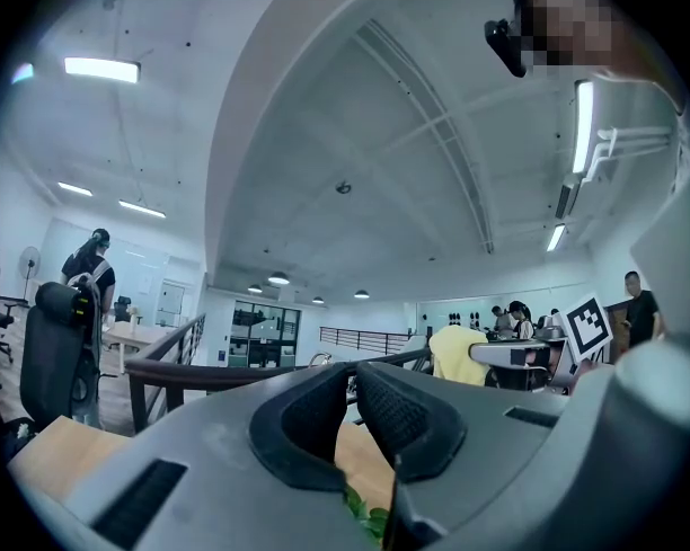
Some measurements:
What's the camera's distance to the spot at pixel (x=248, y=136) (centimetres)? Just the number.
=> 74.7
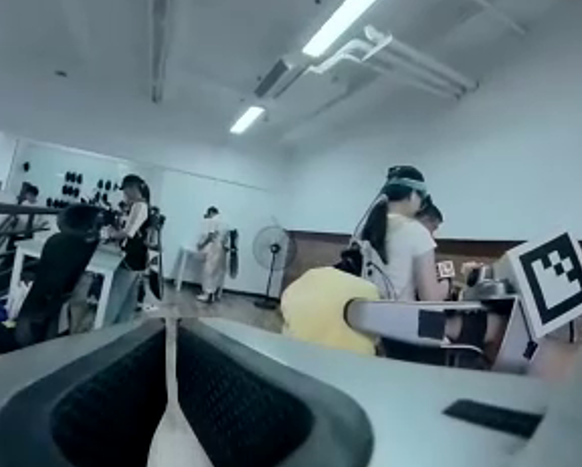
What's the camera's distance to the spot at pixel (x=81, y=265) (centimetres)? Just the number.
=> 134.4
